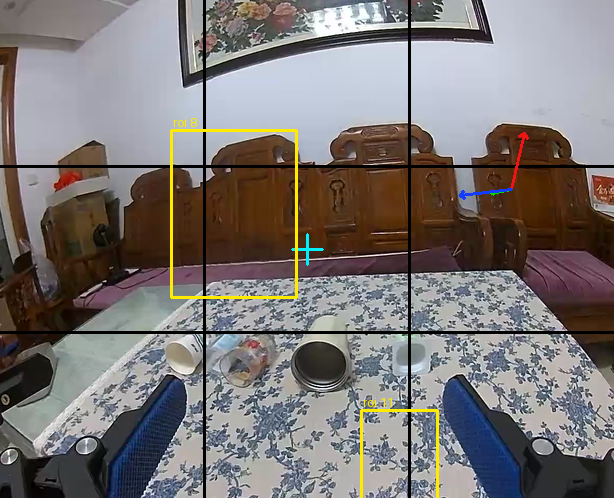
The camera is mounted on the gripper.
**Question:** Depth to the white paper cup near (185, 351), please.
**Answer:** 21.4 in

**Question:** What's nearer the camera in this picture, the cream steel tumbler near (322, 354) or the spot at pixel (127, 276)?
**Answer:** The cream steel tumbler near (322, 354)

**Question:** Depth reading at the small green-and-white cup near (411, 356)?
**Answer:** 18.3 in

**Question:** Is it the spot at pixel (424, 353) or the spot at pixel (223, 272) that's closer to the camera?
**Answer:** The spot at pixel (424, 353)

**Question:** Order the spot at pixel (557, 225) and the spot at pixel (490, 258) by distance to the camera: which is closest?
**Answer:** The spot at pixel (490, 258)

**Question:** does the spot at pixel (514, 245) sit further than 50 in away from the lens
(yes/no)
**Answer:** No

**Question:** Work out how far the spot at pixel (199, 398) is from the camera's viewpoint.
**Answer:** 18.7 in

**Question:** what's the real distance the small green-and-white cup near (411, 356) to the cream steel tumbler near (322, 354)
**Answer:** 5.5 in

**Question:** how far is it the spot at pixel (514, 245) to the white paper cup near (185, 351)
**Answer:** 41.6 in

